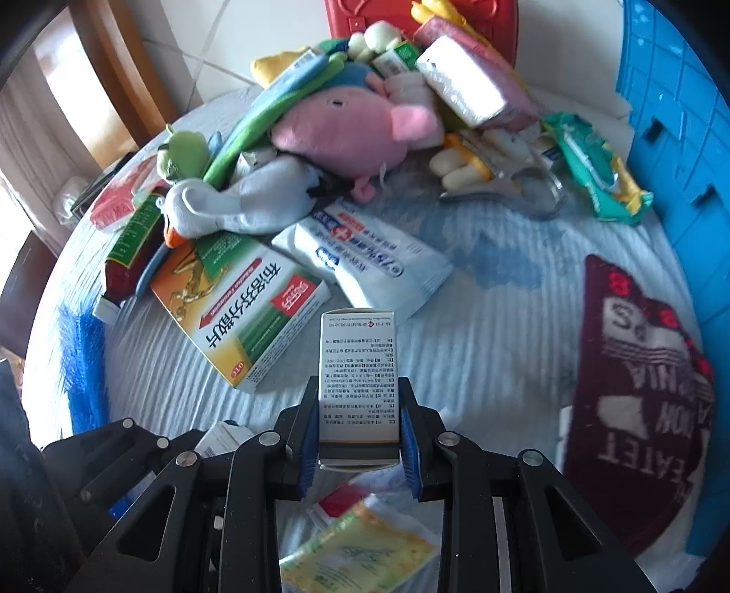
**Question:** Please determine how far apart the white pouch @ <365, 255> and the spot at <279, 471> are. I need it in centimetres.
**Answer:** Roughly 12.7 cm.

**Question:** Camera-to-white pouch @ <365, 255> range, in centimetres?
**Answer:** Roughly 16.4 cm.

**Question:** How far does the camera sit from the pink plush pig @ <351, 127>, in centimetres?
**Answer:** Roughly 16.9 cm.

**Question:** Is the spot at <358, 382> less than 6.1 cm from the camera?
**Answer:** No.

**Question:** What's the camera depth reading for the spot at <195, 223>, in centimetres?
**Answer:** Roughly 17.7 cm.

